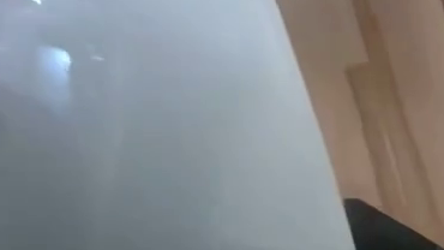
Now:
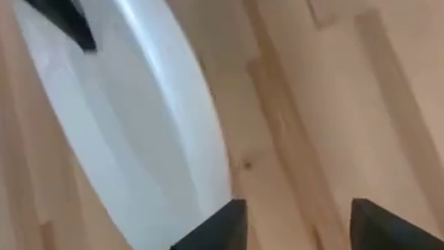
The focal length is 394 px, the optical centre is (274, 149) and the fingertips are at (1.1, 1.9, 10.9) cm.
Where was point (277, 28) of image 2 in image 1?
[394, 25]
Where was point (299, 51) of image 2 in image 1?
[422, 55]
